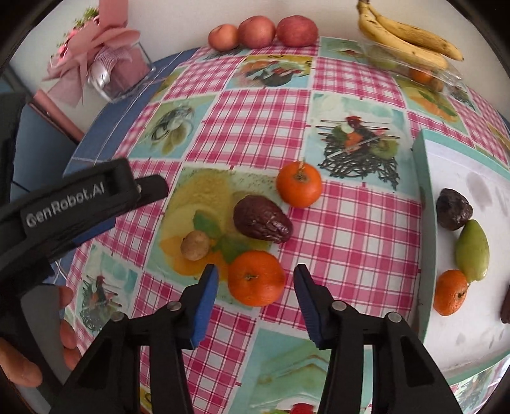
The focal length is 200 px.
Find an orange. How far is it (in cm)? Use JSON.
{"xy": [255, 282], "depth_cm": 11.3}
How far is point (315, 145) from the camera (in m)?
0.168
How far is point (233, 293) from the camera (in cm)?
11.9
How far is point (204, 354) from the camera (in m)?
0.128
